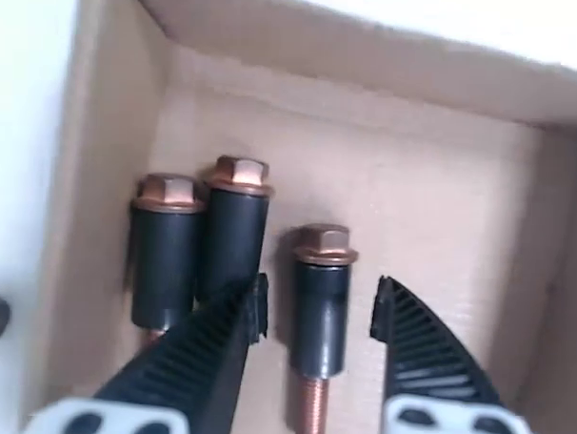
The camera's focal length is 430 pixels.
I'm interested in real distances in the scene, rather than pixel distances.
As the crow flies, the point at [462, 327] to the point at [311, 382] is 5 centimetres.
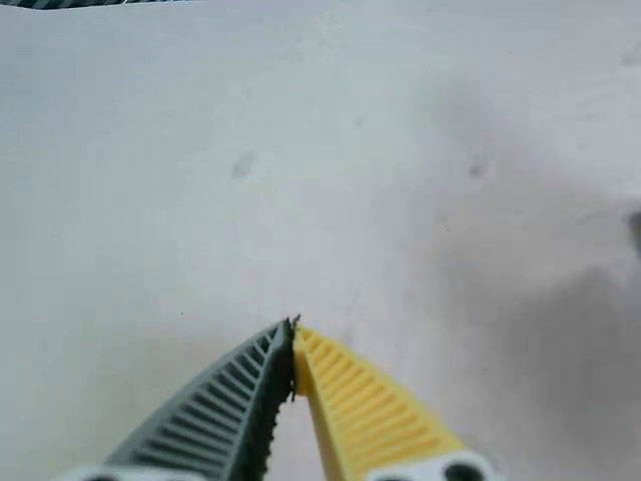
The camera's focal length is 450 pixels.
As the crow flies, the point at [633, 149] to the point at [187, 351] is 26 centimetres.
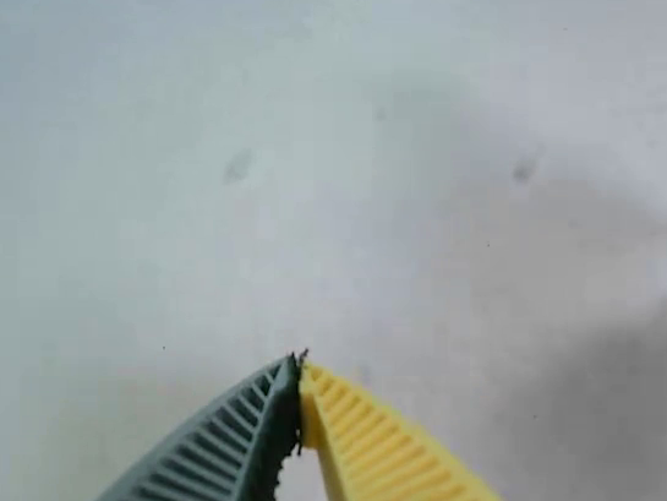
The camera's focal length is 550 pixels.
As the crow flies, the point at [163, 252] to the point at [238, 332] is 6 centimetres.
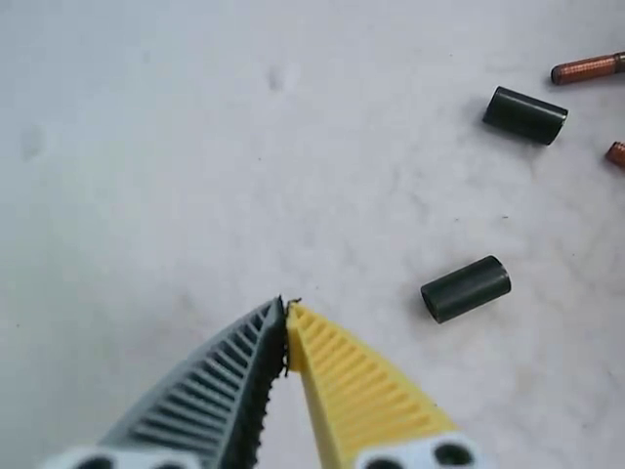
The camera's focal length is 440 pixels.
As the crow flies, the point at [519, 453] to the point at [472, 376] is 3 centimetres.
